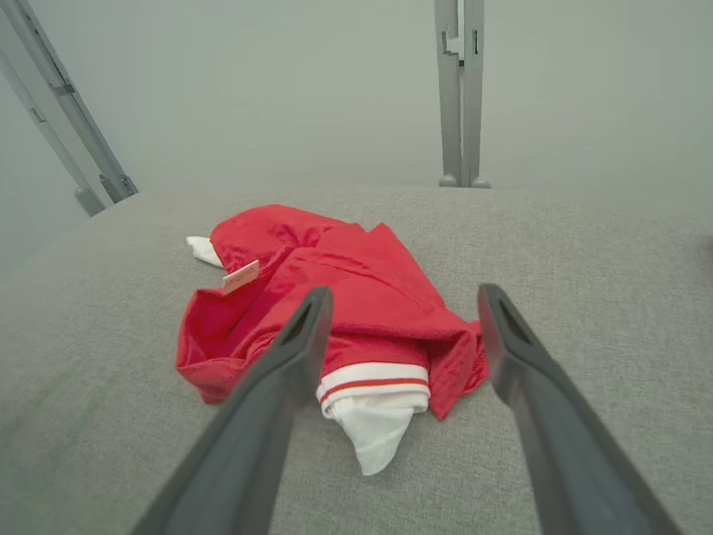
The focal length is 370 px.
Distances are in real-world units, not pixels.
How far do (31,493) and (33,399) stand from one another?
0.278 ft

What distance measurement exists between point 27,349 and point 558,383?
461mm

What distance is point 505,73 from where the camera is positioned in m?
0.586

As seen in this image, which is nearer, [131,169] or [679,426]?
[679,426]

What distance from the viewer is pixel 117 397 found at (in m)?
0.295

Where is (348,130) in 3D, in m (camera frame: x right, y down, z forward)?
(-0.014, -0.289, 0.777)

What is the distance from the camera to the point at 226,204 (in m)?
0.514

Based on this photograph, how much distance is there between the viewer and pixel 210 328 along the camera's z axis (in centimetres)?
27.2

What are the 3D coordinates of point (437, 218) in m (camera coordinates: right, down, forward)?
(0.089, -0.053, 0.393)

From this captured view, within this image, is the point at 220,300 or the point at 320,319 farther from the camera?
the point at 220,300

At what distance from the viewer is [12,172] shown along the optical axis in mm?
932

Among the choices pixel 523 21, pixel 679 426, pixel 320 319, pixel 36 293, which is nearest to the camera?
pixel 320 319

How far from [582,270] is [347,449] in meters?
0.232

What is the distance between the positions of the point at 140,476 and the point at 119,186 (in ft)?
3.832

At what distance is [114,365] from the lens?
320 millimetres

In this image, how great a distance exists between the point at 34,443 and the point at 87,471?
0.211 feet

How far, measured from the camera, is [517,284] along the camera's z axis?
291mm

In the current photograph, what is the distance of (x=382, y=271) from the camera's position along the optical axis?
0.838ft

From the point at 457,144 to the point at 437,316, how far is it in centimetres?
57.1

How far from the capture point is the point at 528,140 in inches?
25.03

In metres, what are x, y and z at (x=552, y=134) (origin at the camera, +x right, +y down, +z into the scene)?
(0.344, -0.233, 0.612)

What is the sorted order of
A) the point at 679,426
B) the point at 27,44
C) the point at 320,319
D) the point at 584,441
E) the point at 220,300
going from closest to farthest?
the point at 584,441, the point at 320,319, the point at 679,426, the point at 220,300, the point at 27,44

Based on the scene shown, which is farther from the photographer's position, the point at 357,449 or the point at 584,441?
the point at 357,449
